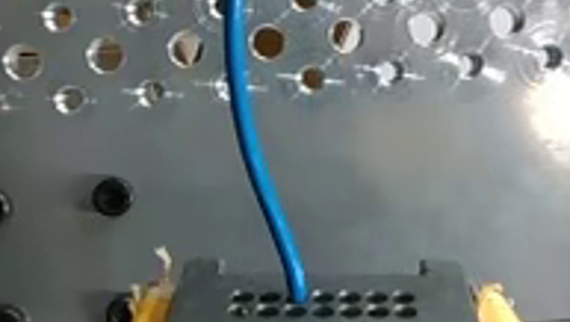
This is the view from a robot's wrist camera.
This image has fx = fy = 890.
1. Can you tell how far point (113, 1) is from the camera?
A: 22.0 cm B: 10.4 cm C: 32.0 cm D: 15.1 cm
A: 22.0 cm
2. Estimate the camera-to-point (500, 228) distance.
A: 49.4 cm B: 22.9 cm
B: 22.9 cm
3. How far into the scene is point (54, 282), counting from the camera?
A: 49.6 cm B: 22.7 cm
B: 22.7 cm
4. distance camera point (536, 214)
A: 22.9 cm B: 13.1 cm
A: 22.9 cm
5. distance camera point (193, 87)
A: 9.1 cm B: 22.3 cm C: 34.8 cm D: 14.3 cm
B: 22.3 cm
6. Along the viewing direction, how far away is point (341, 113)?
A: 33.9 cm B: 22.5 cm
B: 22.5 cm
